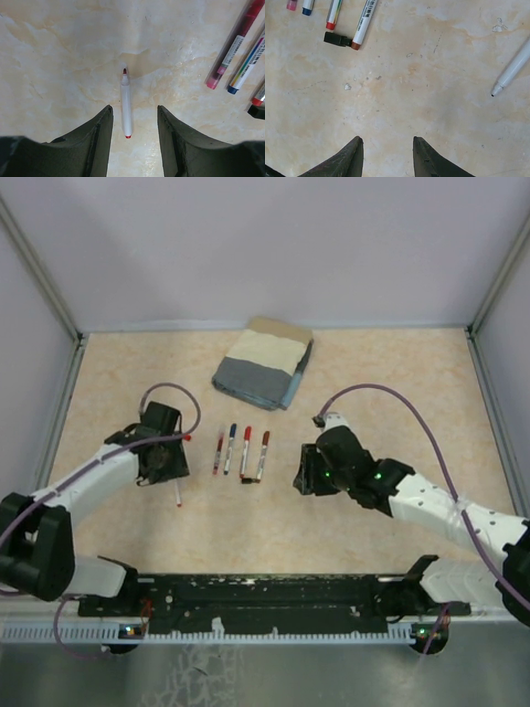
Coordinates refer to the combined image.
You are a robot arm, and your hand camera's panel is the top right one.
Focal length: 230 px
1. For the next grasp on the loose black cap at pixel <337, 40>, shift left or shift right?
left
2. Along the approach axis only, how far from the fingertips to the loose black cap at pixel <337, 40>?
14.0 centimeters
